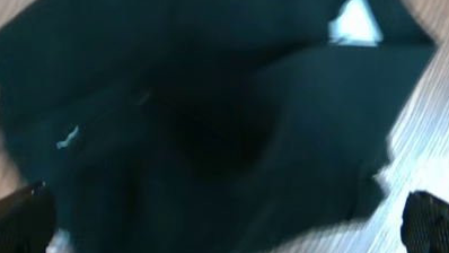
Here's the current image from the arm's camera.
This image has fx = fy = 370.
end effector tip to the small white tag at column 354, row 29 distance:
17.6 centimetres
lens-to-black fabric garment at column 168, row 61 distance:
23.6 centimetres
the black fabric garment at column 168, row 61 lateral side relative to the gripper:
left
